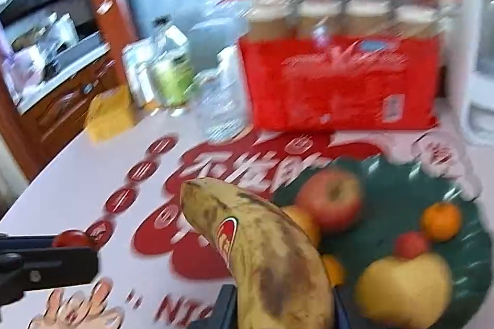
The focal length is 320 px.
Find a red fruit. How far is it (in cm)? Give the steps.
Location: (330, 195)
Endpoints: (312, 176), (355, 221)
Size in pixels = √((355 - 312)² + (221 - 176)²) = 62 px
True size ≈ 6.0 cm
Distance from the camera = focal length · true size / size in pixels = 320 · 6.0 / 62 = 31.0 cm
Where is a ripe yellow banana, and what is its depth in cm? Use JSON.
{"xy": [284, 303], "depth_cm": 9.0}
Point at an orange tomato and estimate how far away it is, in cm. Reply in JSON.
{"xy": [441, 220], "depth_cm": 28.7}
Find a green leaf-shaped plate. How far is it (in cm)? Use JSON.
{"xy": [397, 190], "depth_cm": 35.0}
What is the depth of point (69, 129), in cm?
127.5
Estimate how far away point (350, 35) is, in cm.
36.0
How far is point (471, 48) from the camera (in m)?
0.323
